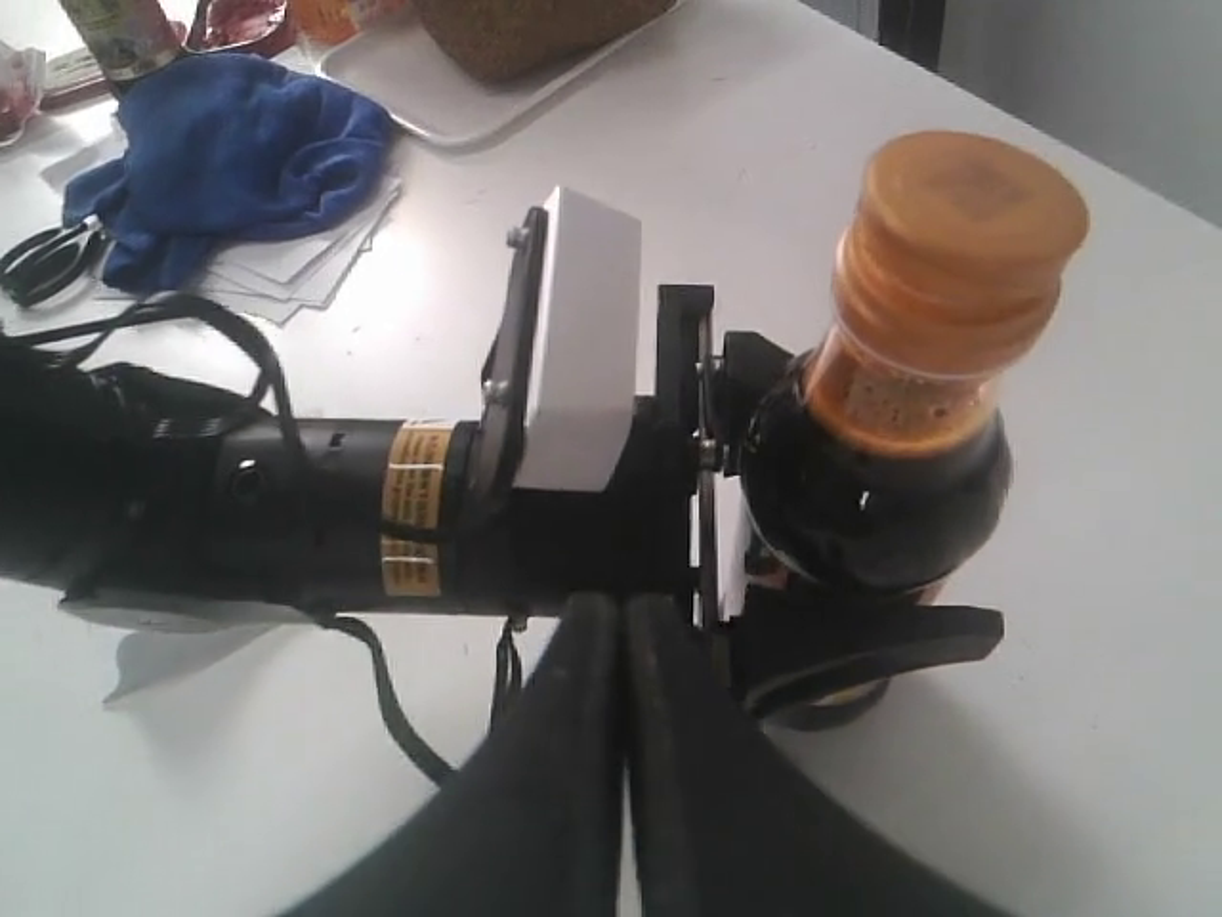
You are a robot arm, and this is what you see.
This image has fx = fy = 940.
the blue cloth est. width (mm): 201
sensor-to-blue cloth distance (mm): 582
